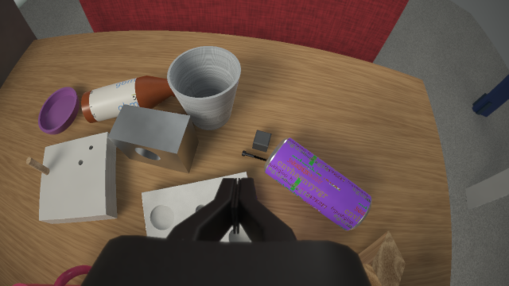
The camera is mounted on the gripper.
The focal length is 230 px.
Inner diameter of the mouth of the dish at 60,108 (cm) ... 8.6 cm
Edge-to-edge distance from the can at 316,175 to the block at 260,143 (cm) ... 1.3 cm
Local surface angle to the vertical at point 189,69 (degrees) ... 9 degrees
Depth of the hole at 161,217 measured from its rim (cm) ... 0.5 cm
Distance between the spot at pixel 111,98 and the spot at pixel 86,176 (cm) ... 11.6 cm
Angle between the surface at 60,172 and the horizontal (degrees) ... 0 degrees
